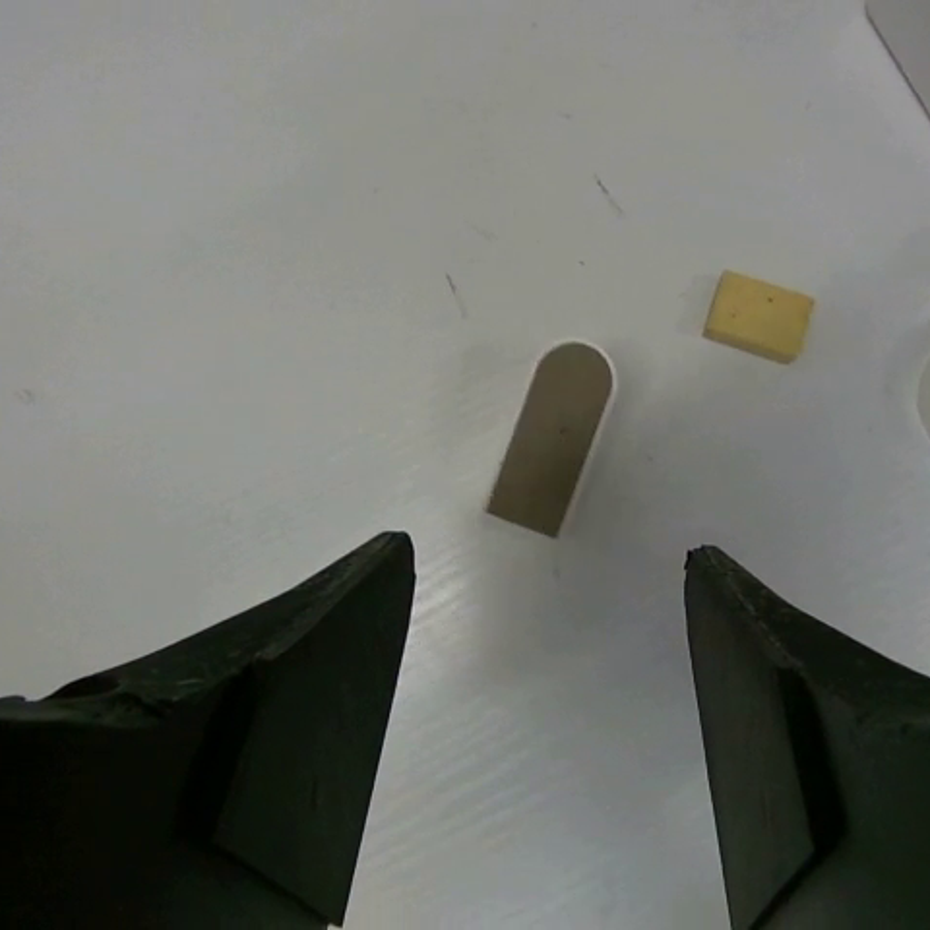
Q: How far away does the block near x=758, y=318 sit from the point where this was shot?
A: 0.255 metres
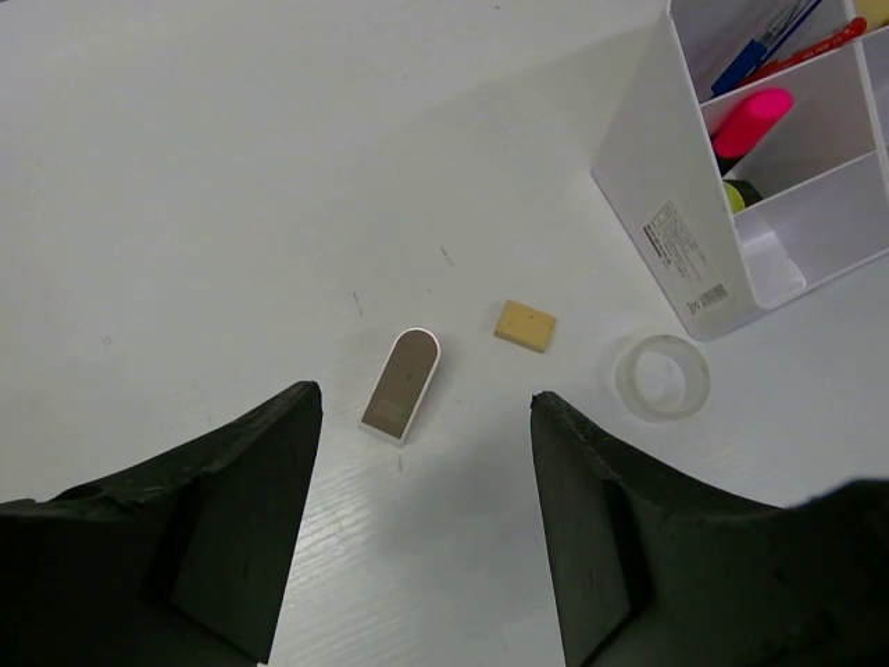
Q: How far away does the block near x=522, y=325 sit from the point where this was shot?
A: 0.329 metres
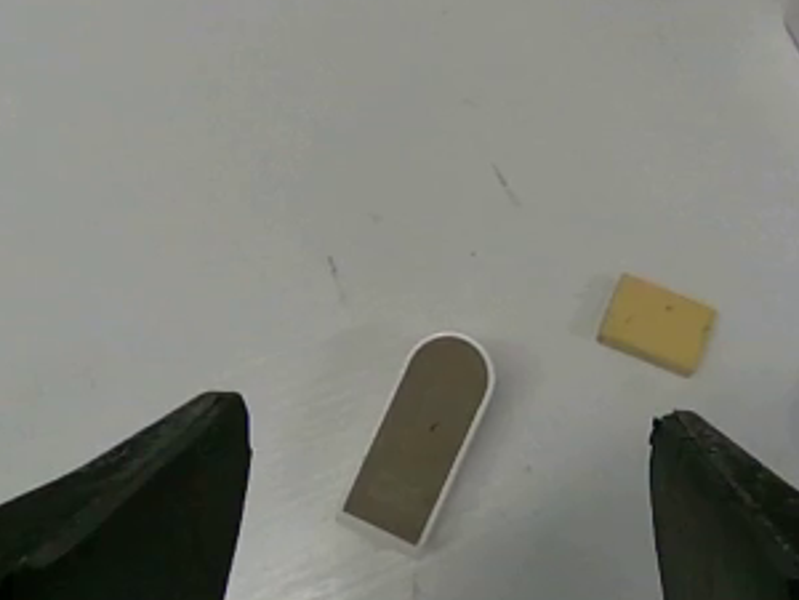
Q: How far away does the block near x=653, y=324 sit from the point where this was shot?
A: 0.329 metres
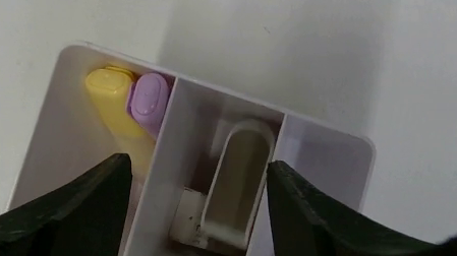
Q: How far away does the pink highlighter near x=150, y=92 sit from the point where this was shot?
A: 0.176 metres
